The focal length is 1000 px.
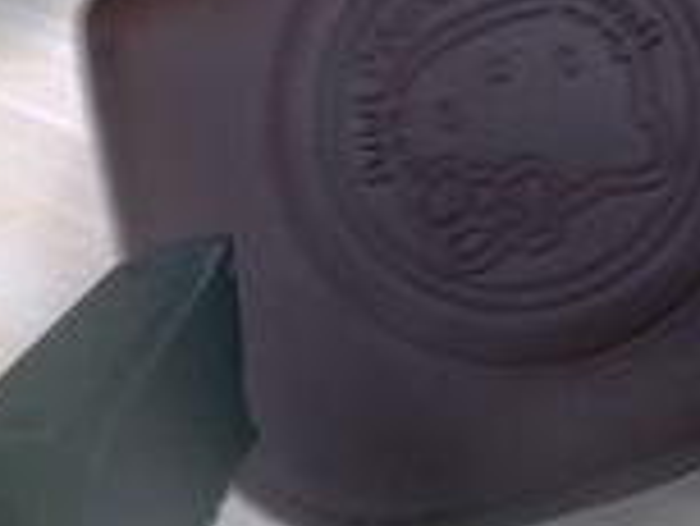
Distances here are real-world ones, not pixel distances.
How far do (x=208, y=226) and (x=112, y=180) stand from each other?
1.5cm

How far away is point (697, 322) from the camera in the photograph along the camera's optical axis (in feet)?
0.370

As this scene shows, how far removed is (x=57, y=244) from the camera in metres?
0.170

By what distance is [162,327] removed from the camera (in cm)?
8.4

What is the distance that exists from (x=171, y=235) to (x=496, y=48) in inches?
1.90

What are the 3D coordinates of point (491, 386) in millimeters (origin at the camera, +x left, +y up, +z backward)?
(-18, -15, -120)

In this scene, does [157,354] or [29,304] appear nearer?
[157,354]

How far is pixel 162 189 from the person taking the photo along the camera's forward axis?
0.133 meters

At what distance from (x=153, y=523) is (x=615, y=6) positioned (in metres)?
0.077

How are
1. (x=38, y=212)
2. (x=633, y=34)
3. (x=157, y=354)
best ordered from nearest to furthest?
(x=157, y=354)
(x=633, y=34)
(x=38, y=212)

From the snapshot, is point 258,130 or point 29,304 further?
point 29,304

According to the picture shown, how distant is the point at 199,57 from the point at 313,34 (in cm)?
1.6

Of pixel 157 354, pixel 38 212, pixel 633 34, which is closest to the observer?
pixel 157 354

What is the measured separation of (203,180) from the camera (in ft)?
0.430

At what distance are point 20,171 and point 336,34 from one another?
0.071m

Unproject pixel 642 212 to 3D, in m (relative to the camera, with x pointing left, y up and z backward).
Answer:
(-0.035, 0.006, -0.114)

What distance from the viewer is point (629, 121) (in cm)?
11.4

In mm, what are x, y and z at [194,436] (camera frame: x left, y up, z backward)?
(13, -15, -88)

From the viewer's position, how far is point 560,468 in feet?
0.388

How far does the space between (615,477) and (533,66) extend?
50mm

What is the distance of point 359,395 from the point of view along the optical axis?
125mm

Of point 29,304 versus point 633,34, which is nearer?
point 633,34

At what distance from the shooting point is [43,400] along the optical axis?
0.073 meters
